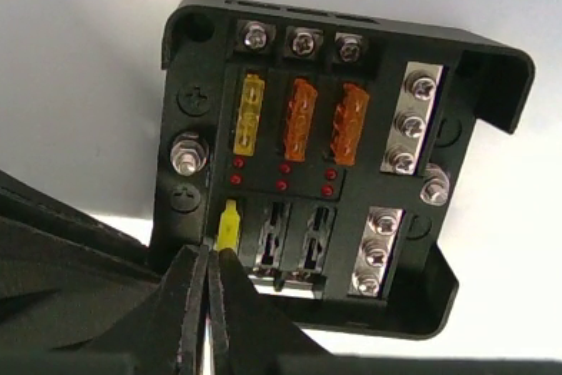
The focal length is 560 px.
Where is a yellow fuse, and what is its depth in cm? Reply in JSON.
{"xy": [252, 88], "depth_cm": 13.5}
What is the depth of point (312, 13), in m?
0.14
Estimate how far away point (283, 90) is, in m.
0.14
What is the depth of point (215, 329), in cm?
9.0
